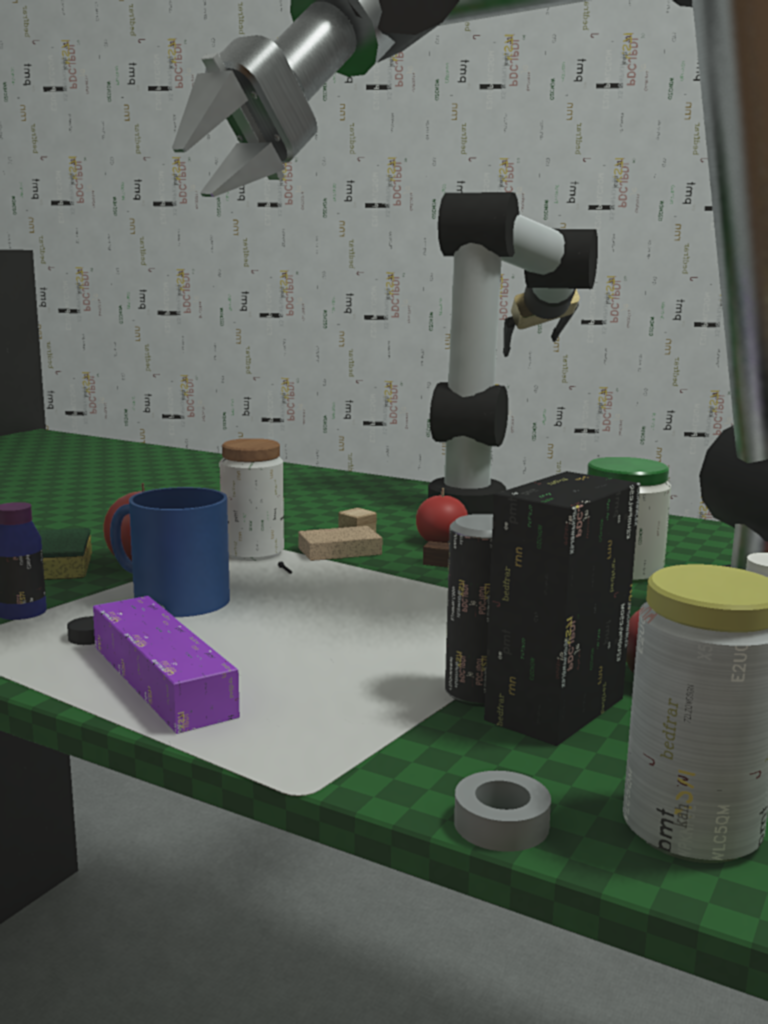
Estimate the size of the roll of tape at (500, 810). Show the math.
True span ≈ 5.3 cm
Edge pixels: (455, 809), (549, 813)
Span in the image = √((549 − 455)² + (813 − 809)²) = 94 px
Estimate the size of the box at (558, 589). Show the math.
True span ≈ 19.3 cm
Edge pixels: (546, 742), (568, 471)
Span in the image = √((568 − 546)² + (742 − 471)²) = 272 px
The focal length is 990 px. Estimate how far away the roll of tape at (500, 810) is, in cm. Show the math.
Depth = focal length × true span / span in the image = 990 × 5.3 / 94 = 55.8 cm
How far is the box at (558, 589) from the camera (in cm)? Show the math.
Depth = focal length × true span / span in the image = 990 × 19.3 / 272 = 70.2 cm
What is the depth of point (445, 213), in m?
1.186
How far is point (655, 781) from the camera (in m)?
0.538
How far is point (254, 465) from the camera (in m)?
1.029
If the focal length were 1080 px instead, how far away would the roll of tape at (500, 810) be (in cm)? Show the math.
Depth = focal length × true span / span in the image = 1080 × 5.3 / 94 = 60.9 cm
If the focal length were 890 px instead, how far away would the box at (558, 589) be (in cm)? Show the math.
Depth = focal length × true span / span in the image = 890 × 19.3 / 272 = 63.2 cm
